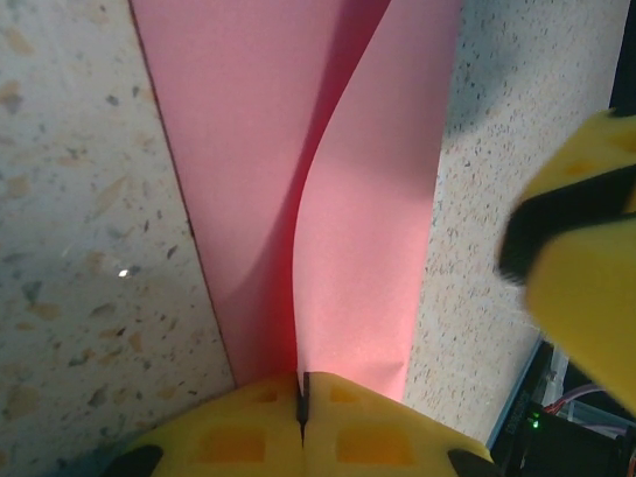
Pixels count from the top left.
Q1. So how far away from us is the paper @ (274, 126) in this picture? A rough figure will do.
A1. Approx. 75 millimetres.

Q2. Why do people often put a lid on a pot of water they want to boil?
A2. The lid traps heat, so the water boils faster.

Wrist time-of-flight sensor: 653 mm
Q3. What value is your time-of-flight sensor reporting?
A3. The time-of-flight sensor is reporting 653 mm.

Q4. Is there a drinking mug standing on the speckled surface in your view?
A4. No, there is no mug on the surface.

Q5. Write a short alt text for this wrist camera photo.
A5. Yellow gripper fingers at the edge of a folded pink sheet on a speckled surface.

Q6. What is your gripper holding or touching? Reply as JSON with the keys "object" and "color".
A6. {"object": "folded paper", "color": "pink"}

